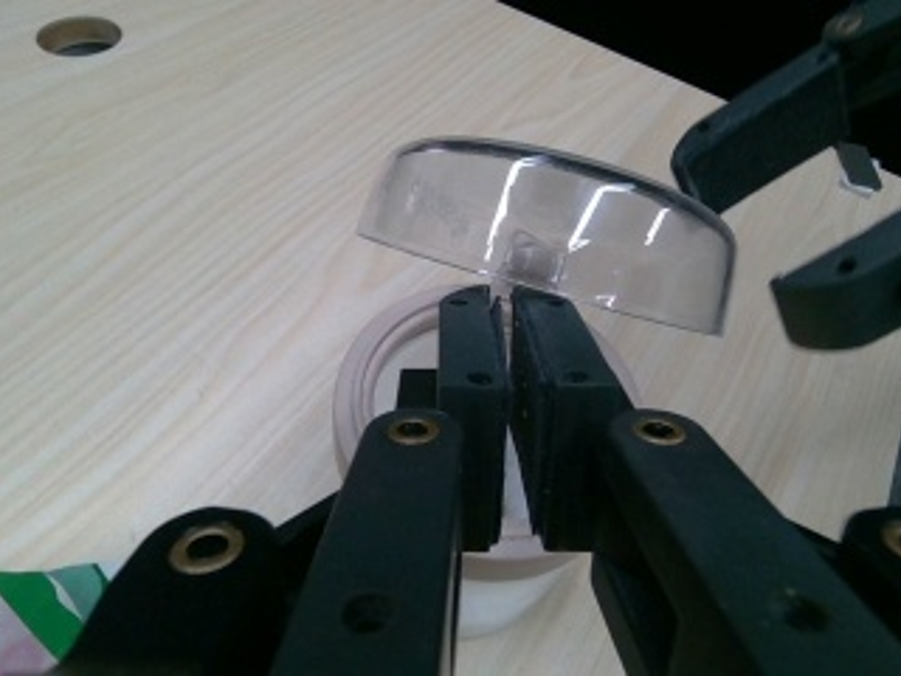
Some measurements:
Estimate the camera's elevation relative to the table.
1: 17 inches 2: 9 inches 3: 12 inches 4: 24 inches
2
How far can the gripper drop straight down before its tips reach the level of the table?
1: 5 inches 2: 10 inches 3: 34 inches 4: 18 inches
1
